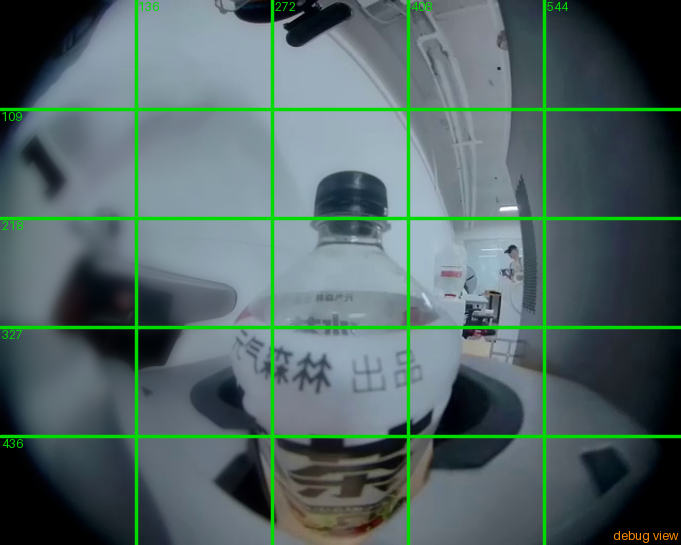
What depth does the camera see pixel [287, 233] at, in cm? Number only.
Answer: 30.6
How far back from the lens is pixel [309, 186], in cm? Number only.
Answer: 34.5
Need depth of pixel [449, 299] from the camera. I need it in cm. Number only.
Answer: 127.2
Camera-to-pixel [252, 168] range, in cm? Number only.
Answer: 24.4
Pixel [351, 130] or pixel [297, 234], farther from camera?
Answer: pixel [351, 130]
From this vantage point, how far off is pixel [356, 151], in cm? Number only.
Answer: 49.4
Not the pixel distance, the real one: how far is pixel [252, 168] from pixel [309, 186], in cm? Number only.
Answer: 13.3
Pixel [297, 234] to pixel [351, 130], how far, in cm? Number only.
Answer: 47.6
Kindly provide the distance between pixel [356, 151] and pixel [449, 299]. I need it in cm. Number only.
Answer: 136.6
